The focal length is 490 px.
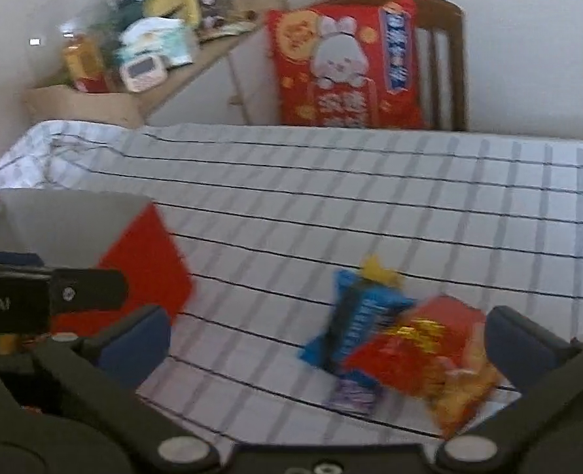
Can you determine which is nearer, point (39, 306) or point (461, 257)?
point (39, 306)

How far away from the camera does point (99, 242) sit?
0.49 m

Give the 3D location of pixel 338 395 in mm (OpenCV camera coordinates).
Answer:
(32, 113, 335)

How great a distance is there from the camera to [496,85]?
1.08 meters

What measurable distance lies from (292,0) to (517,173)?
908mm

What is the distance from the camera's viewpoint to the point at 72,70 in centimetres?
81.7

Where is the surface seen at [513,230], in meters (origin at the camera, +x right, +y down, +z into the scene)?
(0.205, -0.004, 0.420)

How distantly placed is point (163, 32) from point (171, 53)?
0.165 feet

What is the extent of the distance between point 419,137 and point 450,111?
60.3cm

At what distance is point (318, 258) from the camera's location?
1.510 ft

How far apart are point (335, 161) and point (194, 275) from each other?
219 mm

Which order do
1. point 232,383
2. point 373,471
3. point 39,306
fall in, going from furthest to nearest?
point 232,383
point 39,306
point 373,471

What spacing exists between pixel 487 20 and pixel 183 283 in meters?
0.94

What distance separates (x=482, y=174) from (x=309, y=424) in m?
0.32

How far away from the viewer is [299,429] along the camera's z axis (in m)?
0.33

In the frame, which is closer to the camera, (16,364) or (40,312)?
(16,364)

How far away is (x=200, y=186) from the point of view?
2.007 feet

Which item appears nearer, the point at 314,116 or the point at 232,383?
the point at 232,383

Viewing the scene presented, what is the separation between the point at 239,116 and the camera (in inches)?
41.65

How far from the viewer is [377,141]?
1.939 feet

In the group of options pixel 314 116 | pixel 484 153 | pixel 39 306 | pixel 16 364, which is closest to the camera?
pixel 16 364

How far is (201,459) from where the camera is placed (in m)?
0.06

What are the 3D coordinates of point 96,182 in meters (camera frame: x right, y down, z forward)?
(-0.296, -0.078, 0.694)
